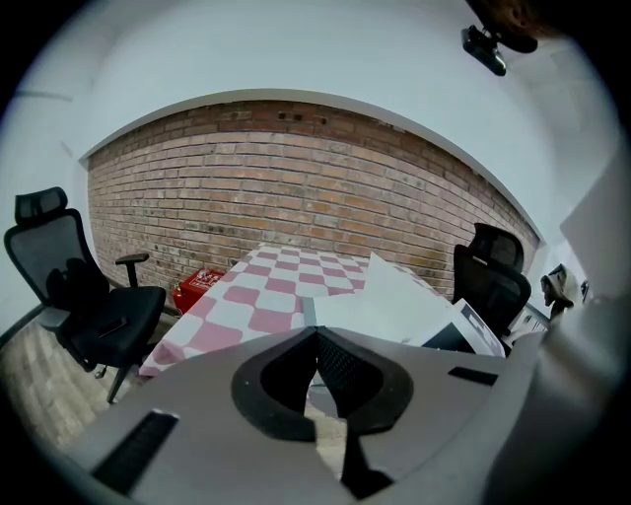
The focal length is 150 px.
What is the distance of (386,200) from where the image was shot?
0.669 m

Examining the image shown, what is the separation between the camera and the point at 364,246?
2.435 ft

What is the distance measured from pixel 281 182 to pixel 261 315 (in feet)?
1.870

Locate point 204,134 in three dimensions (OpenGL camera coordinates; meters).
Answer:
(-0.557, 0.600, -0.528)

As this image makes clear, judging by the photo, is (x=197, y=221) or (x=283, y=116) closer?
(x=283, y=116)

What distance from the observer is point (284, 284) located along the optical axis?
1.362 feet

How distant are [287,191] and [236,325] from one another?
1.910 feet

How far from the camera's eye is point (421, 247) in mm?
752

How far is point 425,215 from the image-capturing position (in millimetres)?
693

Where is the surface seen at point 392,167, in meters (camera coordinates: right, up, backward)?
(0.376, 0.417, -0.614)

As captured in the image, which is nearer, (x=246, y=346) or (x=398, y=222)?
(x=246, y=346)

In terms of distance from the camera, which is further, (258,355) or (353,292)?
(353,292)

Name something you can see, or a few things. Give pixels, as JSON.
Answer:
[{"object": "notebook", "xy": [384, 296]}]

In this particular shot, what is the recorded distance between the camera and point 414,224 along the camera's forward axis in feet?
2.327

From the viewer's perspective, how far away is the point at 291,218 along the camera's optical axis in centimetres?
68.9

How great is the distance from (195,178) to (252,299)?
73.6 centimetres

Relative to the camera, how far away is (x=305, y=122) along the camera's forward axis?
1.785 feet

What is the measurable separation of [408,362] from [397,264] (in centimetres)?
82.8
